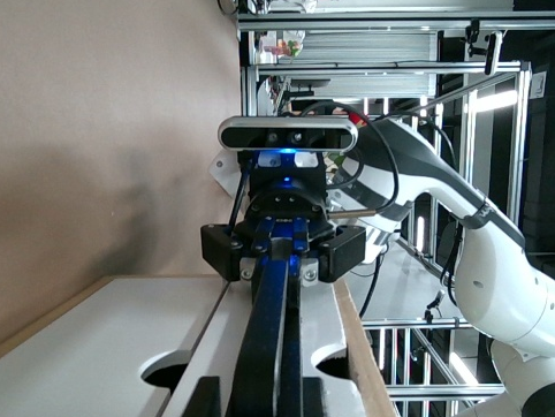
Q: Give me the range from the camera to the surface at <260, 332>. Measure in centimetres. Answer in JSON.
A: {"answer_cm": 15.7}
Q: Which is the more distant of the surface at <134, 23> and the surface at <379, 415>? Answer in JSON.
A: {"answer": "surface at <134, 23>"}
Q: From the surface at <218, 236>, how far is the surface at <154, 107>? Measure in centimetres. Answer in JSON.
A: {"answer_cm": 28.6}
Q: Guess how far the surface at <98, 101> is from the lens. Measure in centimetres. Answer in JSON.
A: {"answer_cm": 39.1}
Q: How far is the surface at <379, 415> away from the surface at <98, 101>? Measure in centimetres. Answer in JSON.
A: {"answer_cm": 34.2}
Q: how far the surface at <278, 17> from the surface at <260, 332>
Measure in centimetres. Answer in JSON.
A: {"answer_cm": 128.8}
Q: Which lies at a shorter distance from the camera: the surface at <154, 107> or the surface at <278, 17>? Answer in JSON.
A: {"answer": "surface at <154, 107>"}
